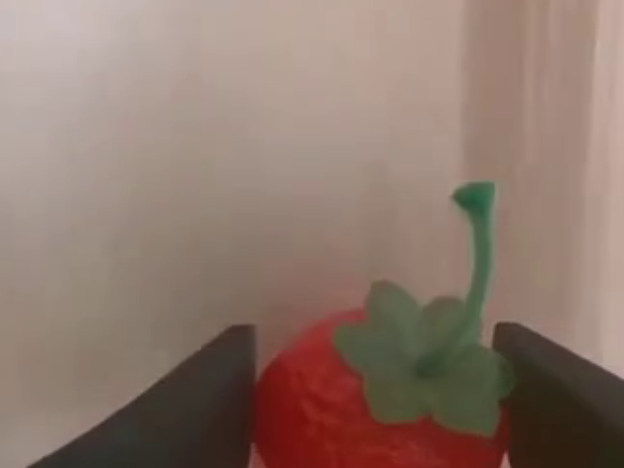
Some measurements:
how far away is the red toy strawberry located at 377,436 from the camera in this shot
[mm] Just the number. 89
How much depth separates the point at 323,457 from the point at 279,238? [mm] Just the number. 27
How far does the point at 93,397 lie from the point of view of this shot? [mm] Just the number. 114
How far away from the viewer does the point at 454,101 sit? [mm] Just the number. 119
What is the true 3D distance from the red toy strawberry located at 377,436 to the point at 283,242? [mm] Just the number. 42
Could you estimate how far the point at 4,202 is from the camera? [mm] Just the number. 105
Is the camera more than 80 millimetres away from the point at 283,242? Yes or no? yes
